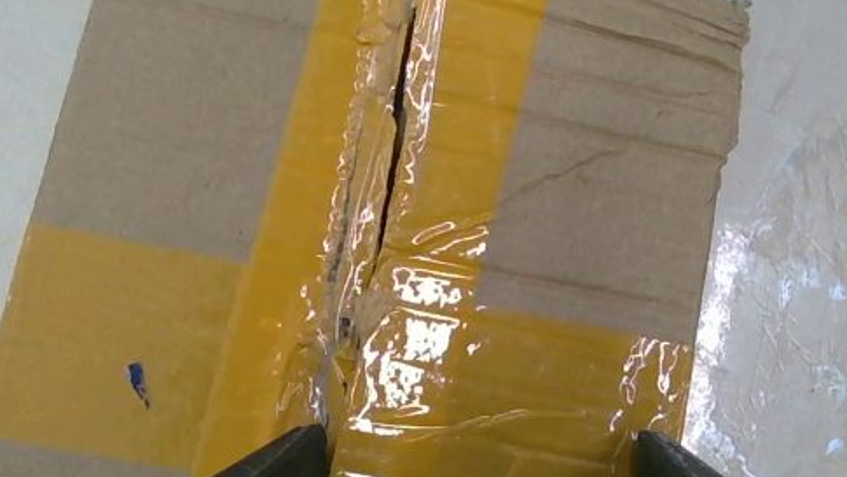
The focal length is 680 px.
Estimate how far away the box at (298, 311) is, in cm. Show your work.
Actual size: about 15.2 cm
Endpoints: (20, 262), (689, 382)
Size in pixels = sqrt((689 - 20)^2 + (382 - 262)^2) = 680 px
Depth = focal length * actual size / size in pixels = 680 * 15.2 / 680 = 15.2 cm
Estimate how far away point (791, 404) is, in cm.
33.6
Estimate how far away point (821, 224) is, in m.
0.35
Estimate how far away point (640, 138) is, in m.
0.16
